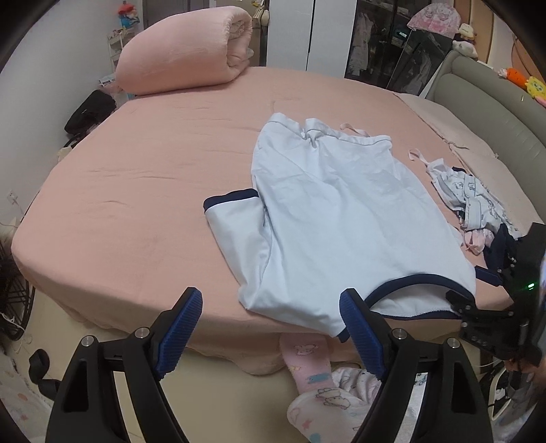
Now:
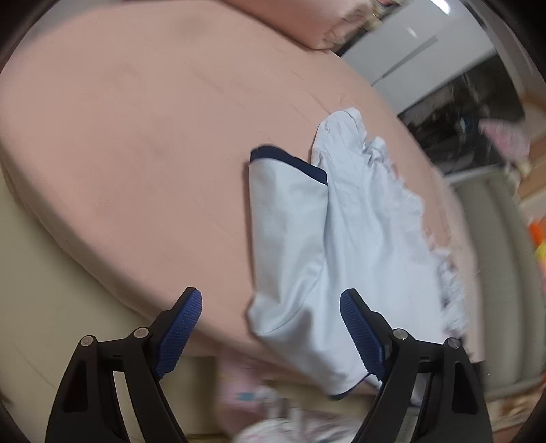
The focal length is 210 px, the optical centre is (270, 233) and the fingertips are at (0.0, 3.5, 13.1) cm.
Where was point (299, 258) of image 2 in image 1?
[247, 252]
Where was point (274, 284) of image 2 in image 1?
[241, 274]
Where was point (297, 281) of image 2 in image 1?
[256, 266]
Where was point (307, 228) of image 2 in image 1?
[245, 232]
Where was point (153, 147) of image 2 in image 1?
[150, 240]
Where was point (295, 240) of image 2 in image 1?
[239, 243]
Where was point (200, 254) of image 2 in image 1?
[199, 281]
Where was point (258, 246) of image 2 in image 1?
[228, 259]
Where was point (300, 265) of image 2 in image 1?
[251, 256]
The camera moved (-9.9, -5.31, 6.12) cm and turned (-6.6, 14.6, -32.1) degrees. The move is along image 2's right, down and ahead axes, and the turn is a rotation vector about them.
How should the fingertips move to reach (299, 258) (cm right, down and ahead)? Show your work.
In image 1: (247, 252)
Lens distortion: small
With the camera's turn undone = (247, 252) rotated by (6.6, -14.6, 32.1) degrees = (193, 198)
Disparity in x = 193 − 299 = -106 px
Pixels from centre = 193 − 270 = -77 px
Depth = (focal length × move right − pixels from centre × move ahead) / disparity = (210 × (-9.9) − (-77) × 6.12) / (-106) = (-2079 − (-471.24)) / (-106) = -1607.76 / (-106) = 15.2 cm
Right of the camera = (x − centre x) × depth / focal length = (299 − 270) × 15.2 / 210 = 2.1 cm
Down from the camera = (y − centre y) × depth / focal length = (258 − 233) × 15.2 / 210 = 1.8 cm
From the fingertips = (right, down, depth) − fingertips = (2.1, 1.8, 15.2) − (0.0, 3.5, 13.1) = (2.1, -1.7, 2.1) cm
Between the fingers? no
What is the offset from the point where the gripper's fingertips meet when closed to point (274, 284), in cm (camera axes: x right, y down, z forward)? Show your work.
In image 1: (241, 274)
Lens distortion: small
With the camera's turn undone = (241, 274) rotated by (6.6, -14.6, 32.1) degrees = (174, 214)
Disparity in x = 174 − 274 = -100 px
Pixels from centre = 174 − 270 = -96 px
Depth = (focal length × move right − pixels from centre × move ahead) / disparity = (210 × (-9.9) − (-96) × 6.12) / (-100) = (-2079 − (-587.52)) / (-100) = -1491.48 / (-100) = 14.9 cm
Right of the camera = (x − centre x) × depth / focal length = (274 − 270) × 14.9 / 210 = 0.3 cm
Down from the camera = (y − centre y) × depth / focal length = (284 − 233) × 14.9 / 210 = 3.6 cm
From the fingertips = (right, down, depth) − fingertips = (0.3, 3.6, 14.9) − (0.0, 3.5, 13.1) = (0.3, 0.1, 1.8) cm
Between the fingers? no
